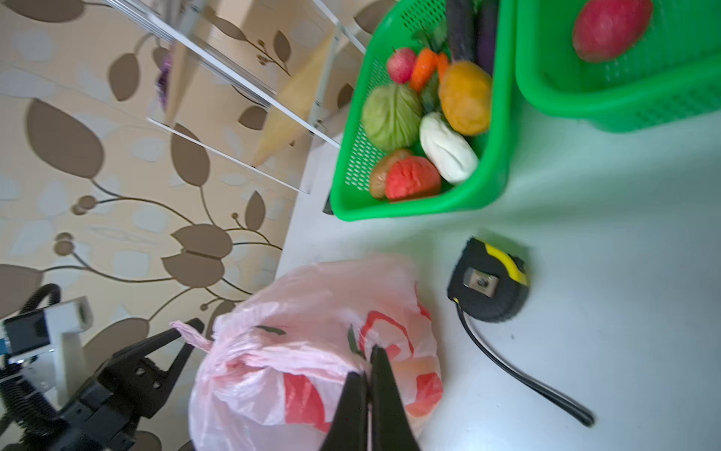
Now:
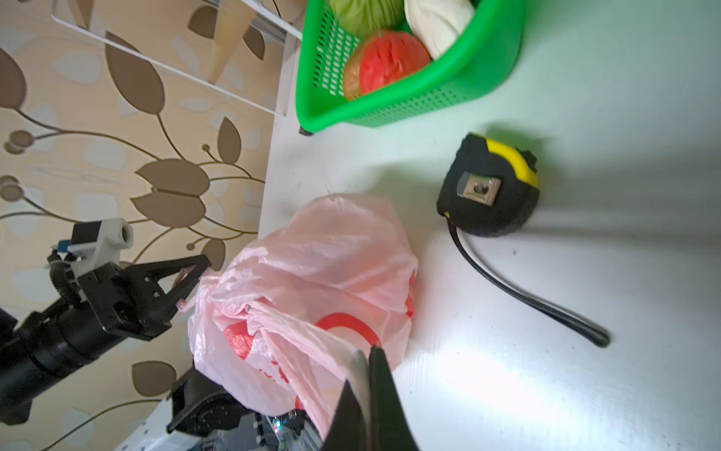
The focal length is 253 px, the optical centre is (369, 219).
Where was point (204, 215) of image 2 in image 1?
[222, 277]
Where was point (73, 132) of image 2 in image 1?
[129, 198]
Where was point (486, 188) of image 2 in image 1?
[486, 283]
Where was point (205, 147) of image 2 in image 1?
[234, 215]
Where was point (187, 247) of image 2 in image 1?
[201, 307]
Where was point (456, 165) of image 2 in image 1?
[462, 261]
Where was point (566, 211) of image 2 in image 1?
[550, 306]
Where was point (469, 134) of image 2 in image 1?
[472, 238]
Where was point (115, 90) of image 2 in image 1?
[171, 167]
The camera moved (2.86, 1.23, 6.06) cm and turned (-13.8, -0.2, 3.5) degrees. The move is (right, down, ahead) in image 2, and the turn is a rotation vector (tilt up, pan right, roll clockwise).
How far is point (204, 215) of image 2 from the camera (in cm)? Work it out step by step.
Match in image 1: (222, 277)
Lens distortion: small
Corrected for the turn = (222, 277) rotated by (13.8, 0.2, -3.5) degrees = (229, 224)
Disparity in x = 229 - 204 = 25 px
Pixels from centre = 229 - 369 = -140 px
Depth = (focal length × move right - pixels from centre × move ahead) / disparity = (253 × 2.86 - (-140) × 6.06) / 25 = (723.58 - (-848.4)) / 25 = 1571.98 / 25 = 62.9 cm
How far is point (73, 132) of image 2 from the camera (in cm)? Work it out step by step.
Match in image 1: (129, 198)
Lens distortion: small
Corrected for the turn = (129, 198) rotated by (13.8, 0.2, -3.5) degrees = (118, 150)
Disparity in x = 118 - 73 = 45 px
Pixels from centre = 118 - 369 = -251 px
Depth = (focal length × move right - pixels from centre × move ahead) / disparity = (253 × 2.86 - (-251) × 6.06) / 45 = (723.58 - (-1521.06)) / 45 = 2244.64 / 45 = 49.9 cm
